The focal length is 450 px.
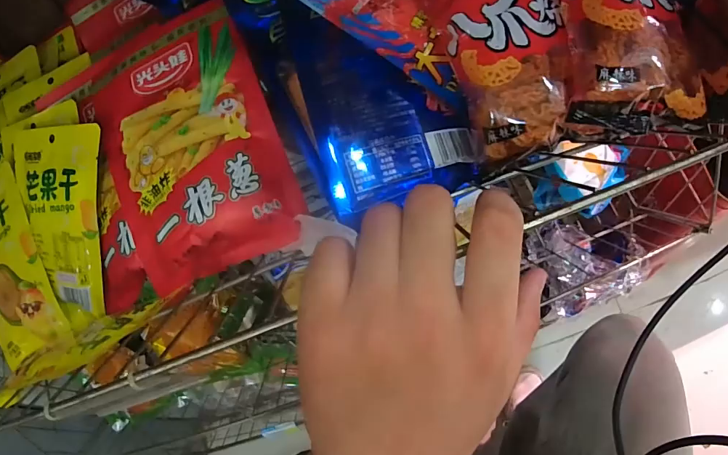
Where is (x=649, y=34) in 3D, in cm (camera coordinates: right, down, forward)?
(17.4, -12.8, 22.2)

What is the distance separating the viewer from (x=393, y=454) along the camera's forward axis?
0.156 meters

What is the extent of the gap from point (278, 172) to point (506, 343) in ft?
0.729

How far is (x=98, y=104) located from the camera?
0.332 meters

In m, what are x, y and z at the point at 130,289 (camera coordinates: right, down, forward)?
(-0.194, 0.046, 0.330)

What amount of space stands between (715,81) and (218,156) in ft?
1.130

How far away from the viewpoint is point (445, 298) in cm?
16.1

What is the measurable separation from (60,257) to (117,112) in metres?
0.131

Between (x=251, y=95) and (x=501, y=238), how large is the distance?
24.9 centimetres

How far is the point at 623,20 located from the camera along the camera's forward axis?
20.4 cm

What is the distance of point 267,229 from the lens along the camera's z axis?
32.0cm

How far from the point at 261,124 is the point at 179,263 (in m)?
0.119

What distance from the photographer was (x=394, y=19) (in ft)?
0.982

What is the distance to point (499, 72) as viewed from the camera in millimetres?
252

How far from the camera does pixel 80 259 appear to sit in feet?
1.060

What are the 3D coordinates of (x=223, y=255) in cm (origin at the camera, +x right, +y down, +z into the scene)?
(-10.3, 1.9, 31.7)

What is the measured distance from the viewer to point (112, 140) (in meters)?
0.323

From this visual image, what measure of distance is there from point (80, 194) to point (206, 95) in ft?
0.429
